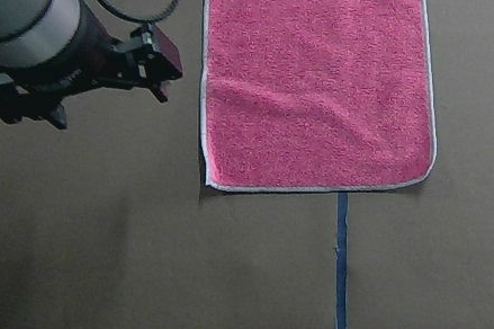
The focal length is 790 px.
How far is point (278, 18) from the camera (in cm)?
87.0
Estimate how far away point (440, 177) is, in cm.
81.4
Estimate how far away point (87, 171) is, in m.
0.813
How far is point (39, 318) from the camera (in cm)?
76.1
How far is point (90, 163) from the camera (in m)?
0.816
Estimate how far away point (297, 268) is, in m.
0.780
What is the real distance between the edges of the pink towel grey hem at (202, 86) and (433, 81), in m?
0.247
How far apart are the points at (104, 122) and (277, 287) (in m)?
0.254
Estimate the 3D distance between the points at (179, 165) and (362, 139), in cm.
19.3
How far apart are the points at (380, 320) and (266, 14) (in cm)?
34.5
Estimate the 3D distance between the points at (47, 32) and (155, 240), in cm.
33.4
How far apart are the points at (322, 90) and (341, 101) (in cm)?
2.4
